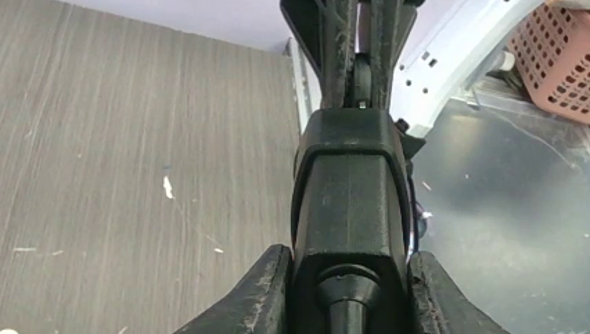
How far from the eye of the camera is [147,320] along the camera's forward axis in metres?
0.529

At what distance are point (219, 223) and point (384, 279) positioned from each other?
526 mm

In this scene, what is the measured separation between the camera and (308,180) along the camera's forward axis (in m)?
0.129

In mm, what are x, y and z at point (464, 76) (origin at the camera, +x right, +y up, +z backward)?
(163, 86, -565)

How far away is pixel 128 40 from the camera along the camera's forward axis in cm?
78.3

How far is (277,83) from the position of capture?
82.1 cm

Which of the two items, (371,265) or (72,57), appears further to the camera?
(72,57)

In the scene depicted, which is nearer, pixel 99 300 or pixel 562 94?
pixel 99 300

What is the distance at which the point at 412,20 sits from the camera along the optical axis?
239mm

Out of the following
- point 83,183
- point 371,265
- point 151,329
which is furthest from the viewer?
point 83,183

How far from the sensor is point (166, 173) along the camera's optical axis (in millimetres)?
651

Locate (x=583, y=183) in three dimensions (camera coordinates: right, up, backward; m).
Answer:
(0.449, -0.025, -0.891)

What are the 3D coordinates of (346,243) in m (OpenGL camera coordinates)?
(0.010, -0.014, -0.111)

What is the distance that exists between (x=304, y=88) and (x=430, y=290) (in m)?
0.732

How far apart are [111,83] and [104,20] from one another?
0.123 metres

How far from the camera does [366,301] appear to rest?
0.351ft

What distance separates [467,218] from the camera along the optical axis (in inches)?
29.48

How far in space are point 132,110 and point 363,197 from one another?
61.4cm

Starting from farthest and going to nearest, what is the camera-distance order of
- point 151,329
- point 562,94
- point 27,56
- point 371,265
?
point 562,94 → point 27,56 → point 151,329 → point 371,265

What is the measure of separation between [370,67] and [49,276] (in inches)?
17.05

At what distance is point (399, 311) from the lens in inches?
4.43

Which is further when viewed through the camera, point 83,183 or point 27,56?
point 27,56

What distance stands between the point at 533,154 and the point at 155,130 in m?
0.565
